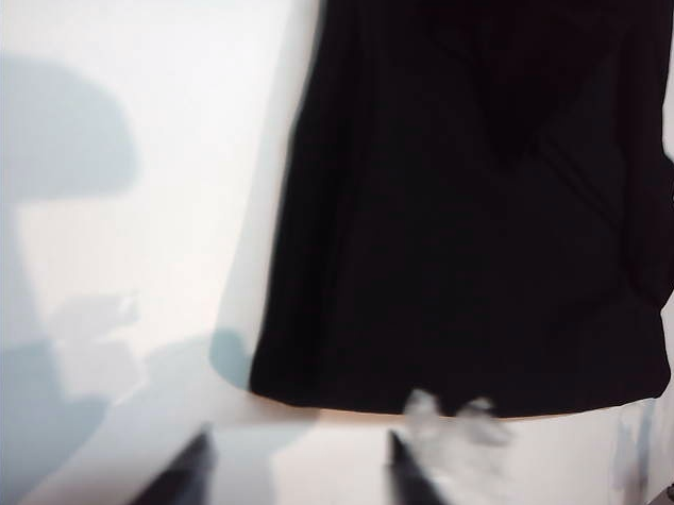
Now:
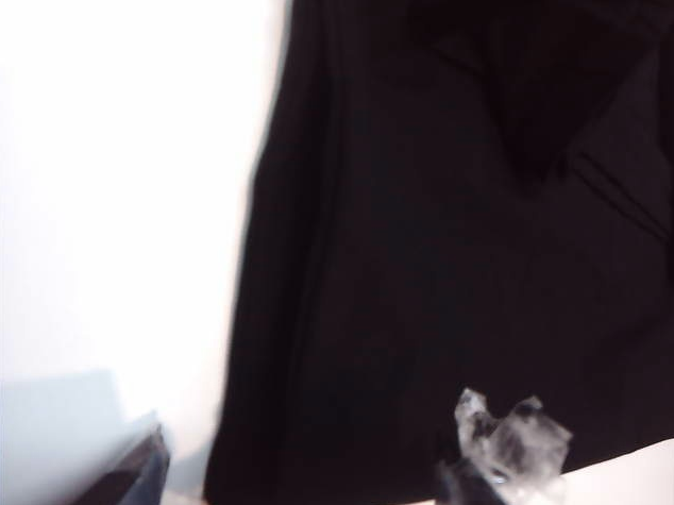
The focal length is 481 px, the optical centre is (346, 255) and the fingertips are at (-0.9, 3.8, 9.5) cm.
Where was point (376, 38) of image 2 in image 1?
[392, 27]
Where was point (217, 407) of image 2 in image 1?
[258, 317]
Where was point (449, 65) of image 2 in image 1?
[447, 54]
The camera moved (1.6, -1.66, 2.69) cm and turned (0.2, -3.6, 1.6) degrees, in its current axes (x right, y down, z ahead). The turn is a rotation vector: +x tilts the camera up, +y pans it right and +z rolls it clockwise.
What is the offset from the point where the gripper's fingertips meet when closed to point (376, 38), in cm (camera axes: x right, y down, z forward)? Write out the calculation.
Same point in image 1: (392, 27)
Lens distortion: small
With the camera's turn undone = (392, 27) rotated by (-0.2, 3.6, -1.6) degrees = (416, 26)
Shift in x = 416 - 376 = 40 px
Pixels from centre = 416 - 346 = 70 px
Depth = (focal length * move right - pixels from centre * move ahead) / shift = (481 * 1.6 - 70 * 2.69) / 40 = (769.6 - 188.3) / 40 = 581.3 / 40 = 14.5 cm
Right of the camera = (x - centre x) * depth / focal length = (376 - 346) * 14.5 / 481 = 0.9 cm
Down from the camera = (y - centre y) * depth / focal length = (38 - 255) * 14.5 / 481 = -6.5 cm
From the fingertips = (right, down, depth) - fingertips = (0.9, -6.5, 14.5) - (-0.9, 3.8, 9.5) = (1.8, -10.3, 5.0) cm
Between the fingers? no
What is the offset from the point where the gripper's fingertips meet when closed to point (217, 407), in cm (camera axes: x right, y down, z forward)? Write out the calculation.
Same point in image 1: (258, 317)
Lens distortion: small
With the camera's turn undone = (258, 317) rotated by (-0.2, 3.6, -1.6) degrees = (291, 320)
Shift in y = 320 - 407 = -87 px
Pixels from centre = 320 - 255 = 65 px
Depth = (focal length * move down - pixels from centre * move ahead) / shift = (481 * (-1.66) - 65 * 2.69) / (-87) = (-798.46 - 174.85) / (-87) = -973.31 / (-87) = 11.2 cm
Right of the camera = (x - centre x) * depth / focal length = (217 - 346) * 11.2 / 481 = -3.0 cm
Down from the camera = (y - centre y) * depth / focal length = (407 - 255) * 11.2 / 481 = 3.5 cm
From the fingertips = (right, down, depth) - fingertips = (-3.0, 3.5, 11.2) - (-0.9, 3.8, 9.5) = (-2.1, -0.3, 1.7) cm
Between the fingers? no
